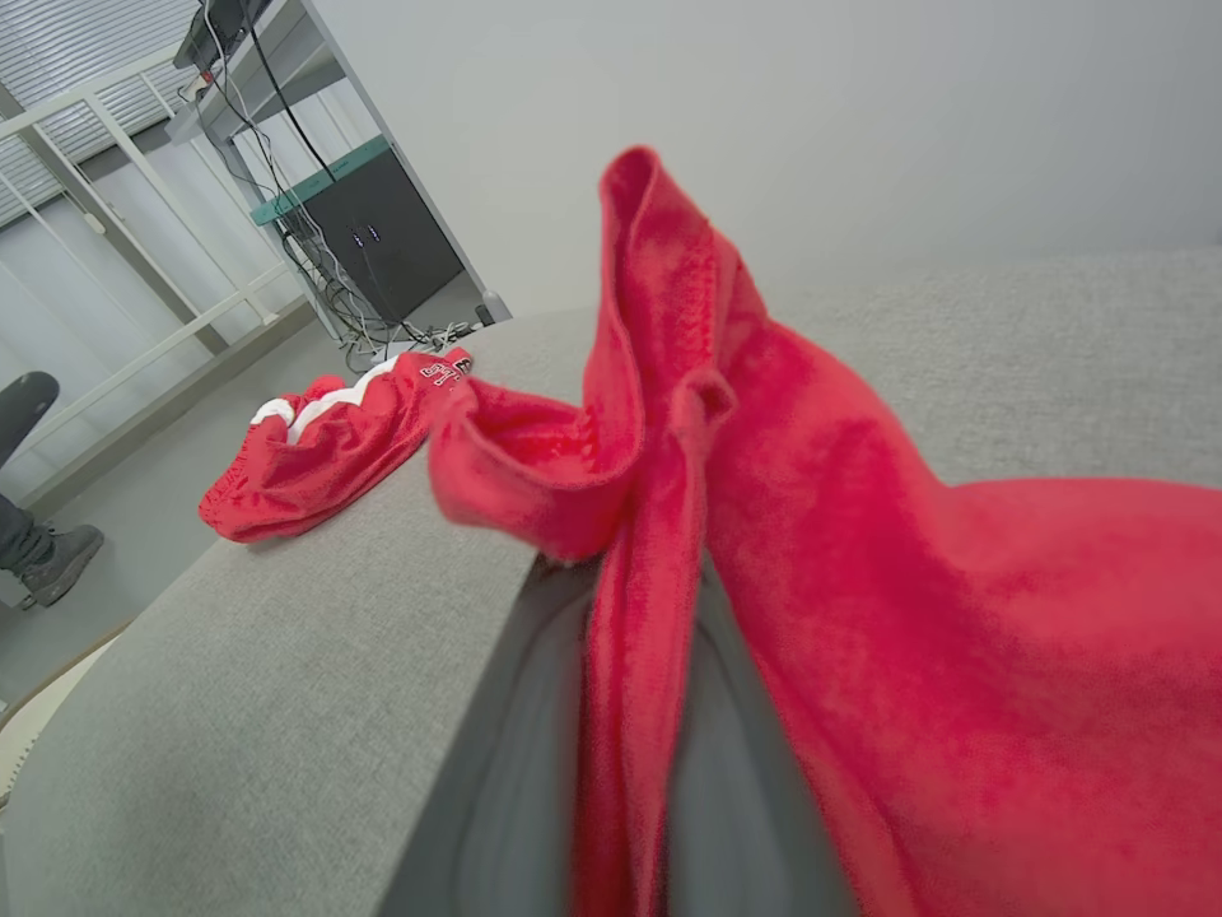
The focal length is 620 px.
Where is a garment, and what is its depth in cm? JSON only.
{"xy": [335, 434], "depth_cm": 37.3}
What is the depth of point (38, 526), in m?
2.133
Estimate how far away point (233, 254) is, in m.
2.776
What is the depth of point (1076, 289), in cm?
25.7
